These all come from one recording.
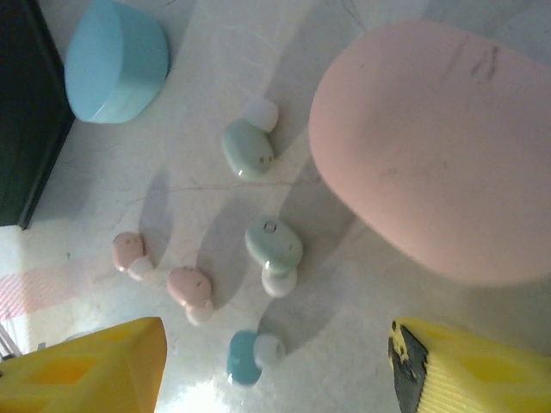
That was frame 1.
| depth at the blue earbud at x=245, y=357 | 12.7 centimeters |
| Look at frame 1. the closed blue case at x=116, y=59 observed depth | 13.3 centimeters |
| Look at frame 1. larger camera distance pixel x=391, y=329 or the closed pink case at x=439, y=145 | Pixel x=391, y=329 |
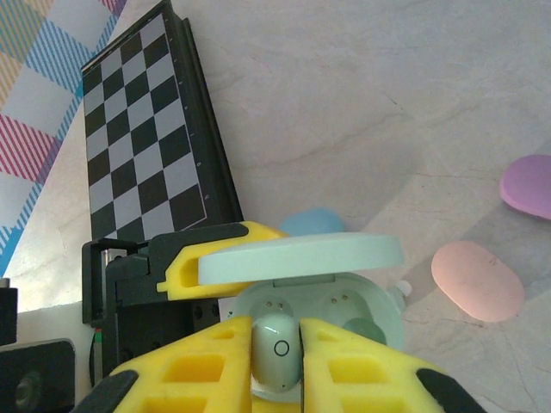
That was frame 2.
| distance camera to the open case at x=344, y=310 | 11.2 centimeters |
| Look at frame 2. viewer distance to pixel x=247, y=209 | 35.7 centimeters |
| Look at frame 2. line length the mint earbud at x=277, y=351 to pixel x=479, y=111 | 28.3 centimeters |
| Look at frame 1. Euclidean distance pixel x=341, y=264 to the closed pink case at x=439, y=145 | 5.5 centimeters |
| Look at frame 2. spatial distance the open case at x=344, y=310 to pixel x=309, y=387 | 5.3 centimeters |
